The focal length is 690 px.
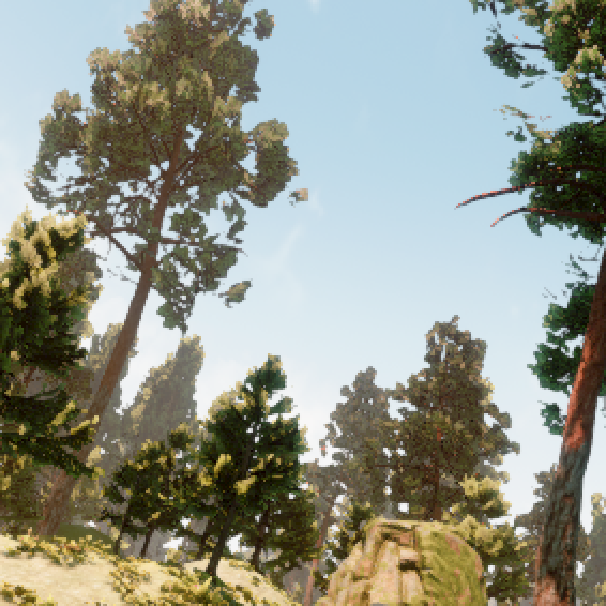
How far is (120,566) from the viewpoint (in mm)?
13726

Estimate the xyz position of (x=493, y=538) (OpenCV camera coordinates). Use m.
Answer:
(10.29, 13.27, 39.20)

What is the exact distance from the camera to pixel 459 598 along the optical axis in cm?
2343

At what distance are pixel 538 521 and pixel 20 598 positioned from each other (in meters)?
65.1

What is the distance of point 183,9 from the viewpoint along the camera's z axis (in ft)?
198

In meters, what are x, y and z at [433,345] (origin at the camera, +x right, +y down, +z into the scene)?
(10.35, 3.84, 59.27)

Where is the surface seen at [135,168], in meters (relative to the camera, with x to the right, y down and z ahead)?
(-14.37, -11.18, 57.30)

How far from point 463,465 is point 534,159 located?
1343 inches

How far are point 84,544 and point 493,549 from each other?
2828 centimetres

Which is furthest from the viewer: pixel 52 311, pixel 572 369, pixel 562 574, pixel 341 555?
pixel 341 555

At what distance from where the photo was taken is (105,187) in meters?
59.0

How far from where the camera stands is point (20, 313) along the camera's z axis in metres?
17.9

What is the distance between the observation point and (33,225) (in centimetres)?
2041

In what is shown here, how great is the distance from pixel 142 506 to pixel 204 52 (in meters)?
52.0

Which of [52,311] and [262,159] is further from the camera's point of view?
[262,159]

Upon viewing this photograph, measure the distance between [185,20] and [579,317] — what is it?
54152 millimetres

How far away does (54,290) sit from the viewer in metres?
19.5

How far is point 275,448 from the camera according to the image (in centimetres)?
1794

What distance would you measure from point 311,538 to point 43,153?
3877cm

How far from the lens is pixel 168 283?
49.1 meters

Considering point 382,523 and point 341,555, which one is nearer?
point 382,523

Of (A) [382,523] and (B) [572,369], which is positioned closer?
(B) [572,369]

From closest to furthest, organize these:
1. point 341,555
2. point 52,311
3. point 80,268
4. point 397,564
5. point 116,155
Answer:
point 52,311, point 397,564, point 341,555, point 116,155, point 80,268
